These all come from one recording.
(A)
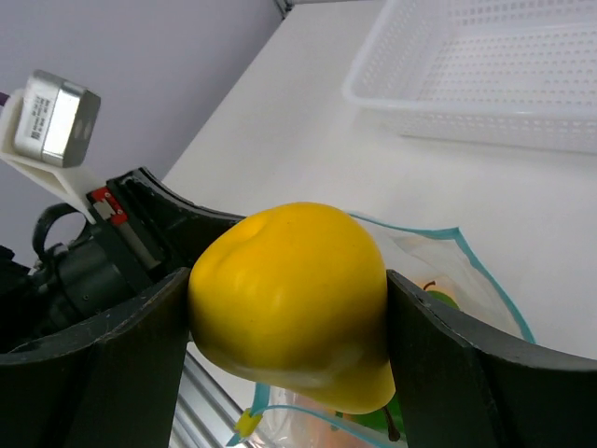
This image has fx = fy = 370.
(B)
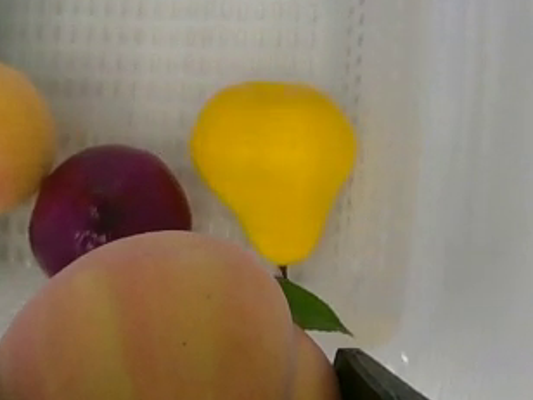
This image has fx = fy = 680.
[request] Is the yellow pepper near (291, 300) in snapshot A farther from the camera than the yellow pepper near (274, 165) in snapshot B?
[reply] nope
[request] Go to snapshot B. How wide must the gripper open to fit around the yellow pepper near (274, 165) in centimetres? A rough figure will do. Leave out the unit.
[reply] 7
